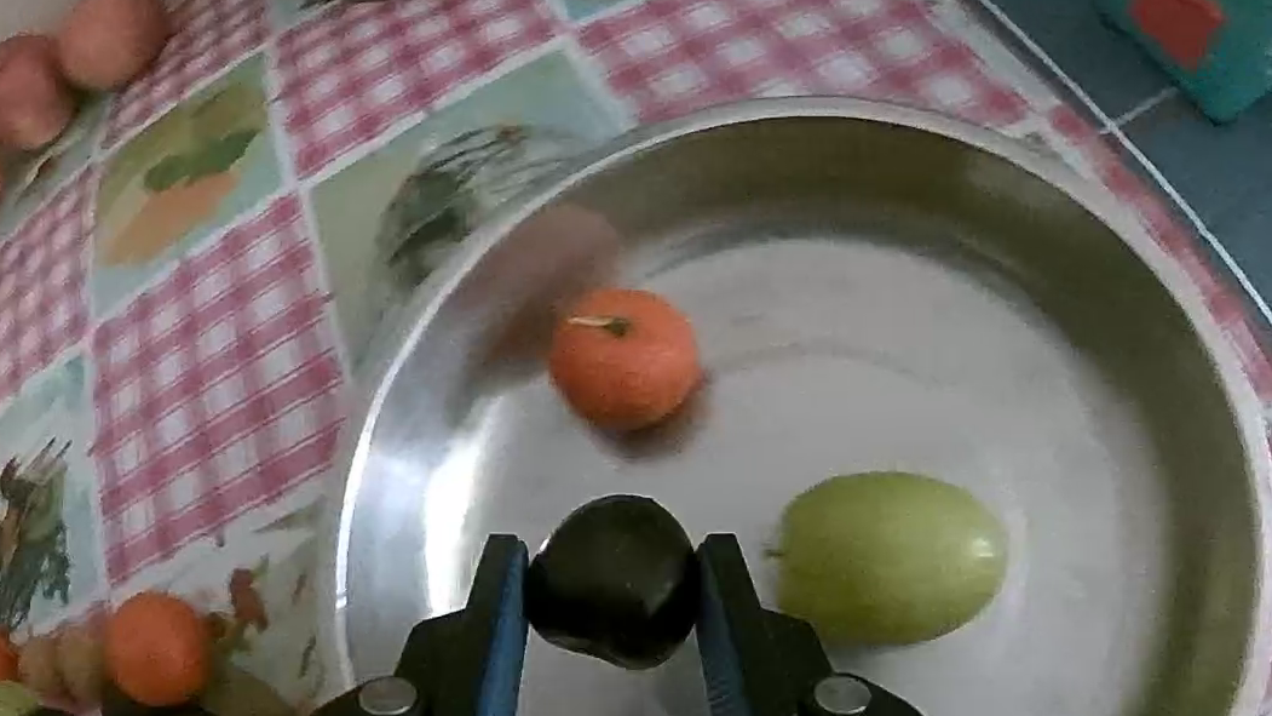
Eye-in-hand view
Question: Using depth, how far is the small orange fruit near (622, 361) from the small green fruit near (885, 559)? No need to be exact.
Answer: 0.08 meters

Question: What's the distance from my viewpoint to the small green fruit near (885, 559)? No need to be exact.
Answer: 0.14 meters

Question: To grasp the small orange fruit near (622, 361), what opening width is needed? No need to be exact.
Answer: 0.04 meters

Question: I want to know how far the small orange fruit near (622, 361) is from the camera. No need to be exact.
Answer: 0.18 meters

